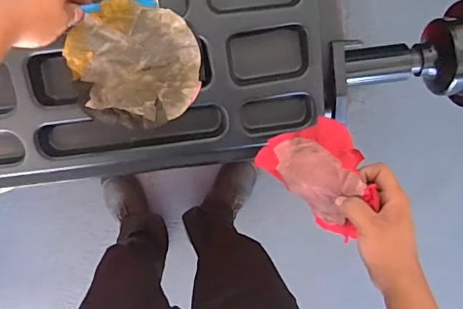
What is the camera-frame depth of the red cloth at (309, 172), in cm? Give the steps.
Edges: (262, 148), (357, 237)
Real span across the line of sight ~ 15.3 cm
Span in pixels = sqrt((357 - 262)**2 + (237 - 148)**2) = 130 px
Focal length ~ 450 px
Distance from the camera = focal length * real span / span in pixels = 450 * 15.3 / 130 = 53.0 cm
